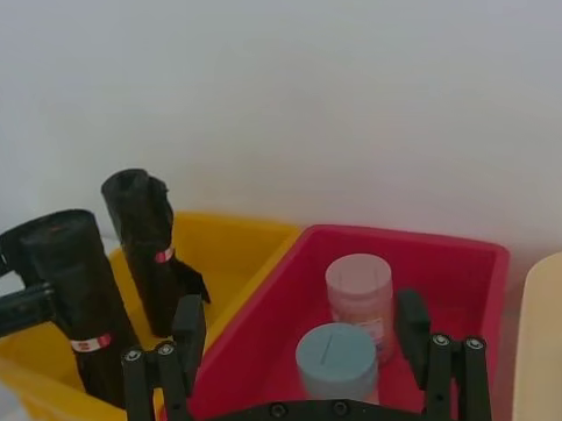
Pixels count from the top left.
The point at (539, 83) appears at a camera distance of 0.31 m.
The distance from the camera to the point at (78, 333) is 0.31 m.
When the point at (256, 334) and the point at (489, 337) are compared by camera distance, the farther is the point at (256, 334).
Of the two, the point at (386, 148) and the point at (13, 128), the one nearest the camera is the point at (386, 148).
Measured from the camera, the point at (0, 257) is 0.30 m away.
